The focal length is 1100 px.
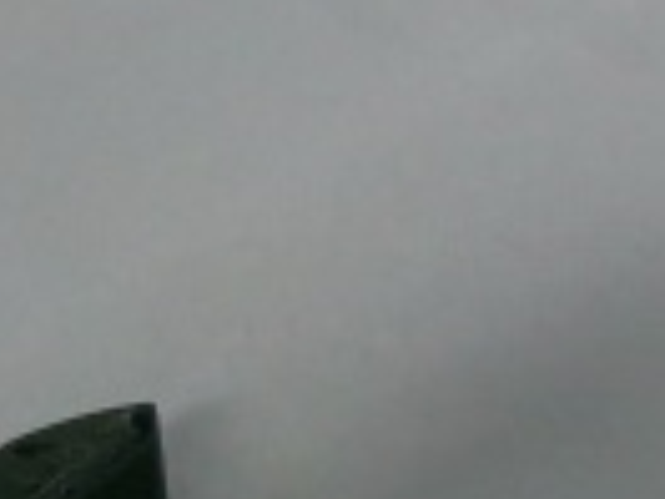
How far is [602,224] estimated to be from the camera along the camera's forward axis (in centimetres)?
11.5

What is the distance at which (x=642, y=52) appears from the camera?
0.406ft

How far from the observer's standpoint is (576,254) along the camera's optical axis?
0.373 feet

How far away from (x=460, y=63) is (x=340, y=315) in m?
0.033

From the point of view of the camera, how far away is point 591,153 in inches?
4.68

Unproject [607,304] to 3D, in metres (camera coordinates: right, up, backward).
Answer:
(0.028, -0.006, -0.110)

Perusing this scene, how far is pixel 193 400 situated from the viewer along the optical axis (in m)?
0.116

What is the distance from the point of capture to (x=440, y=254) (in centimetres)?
11.7

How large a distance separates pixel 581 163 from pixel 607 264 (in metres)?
0.013

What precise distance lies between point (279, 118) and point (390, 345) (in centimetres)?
3.1

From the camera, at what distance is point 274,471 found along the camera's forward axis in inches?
4.34

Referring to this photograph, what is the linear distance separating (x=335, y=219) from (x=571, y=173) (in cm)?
2.6

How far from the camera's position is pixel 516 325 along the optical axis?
0.112 meters

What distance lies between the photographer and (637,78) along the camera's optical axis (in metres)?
0.122

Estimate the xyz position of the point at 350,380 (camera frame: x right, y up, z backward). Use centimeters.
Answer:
(0.2, -1.3, -11.3)

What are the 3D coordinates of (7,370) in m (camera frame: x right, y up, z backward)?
(-0.033, -0.013, -0.122)
